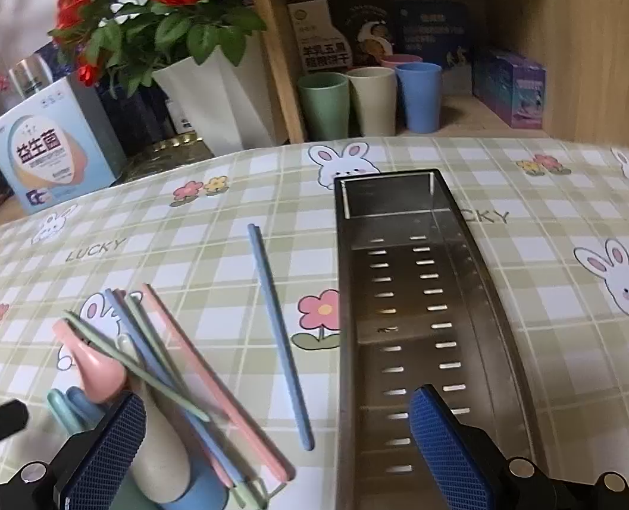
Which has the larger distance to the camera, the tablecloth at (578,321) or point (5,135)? point (5,135)
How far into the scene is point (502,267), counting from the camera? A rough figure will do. 11 inches
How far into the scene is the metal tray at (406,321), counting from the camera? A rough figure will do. 10 inches
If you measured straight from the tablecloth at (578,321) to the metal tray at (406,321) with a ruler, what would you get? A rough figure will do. 5 inches
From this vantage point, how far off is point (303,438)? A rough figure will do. 7 inches
